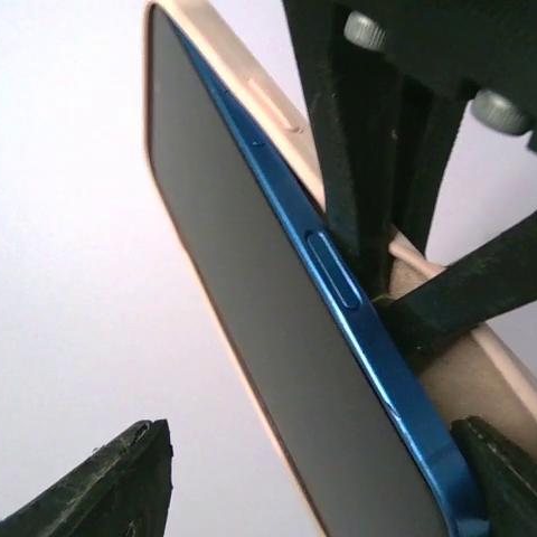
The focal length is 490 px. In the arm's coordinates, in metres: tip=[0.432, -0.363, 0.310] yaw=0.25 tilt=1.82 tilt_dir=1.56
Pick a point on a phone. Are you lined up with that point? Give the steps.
Phone: pixel (358, 430)
Spot straight below the gripper: (373, 501)
Gap right in the image ≈ 0.008 m (measured parallel to the ground, though from here the point appears left of the landing spot)
Gap up in the image ≈ 0.002 m
Image right, in the arm's axes = (cos(yaw), sin(yaw)) = (cos(0.25), sin(0.25)) = (0.969, 0.247)
Image up, in the arm's axes = (-sin(yaw), cos(yaw)) = (-0.247, 0.969)
Move = gap right × image right + gap up × image up = 0.008 × (0.969, 0.247) + 0.002 × (-0.247, 0.969) = (0.007, 0.004) m
New position = tip + move = (0.432, -0.363) + (0.007, 0.004) = (0.439, -0.359) m
Length of the move = √(0.007² + 0.004²) = 0.008 m
Lined up (within 0.02 m)? 0.008 < 0.02, so yes
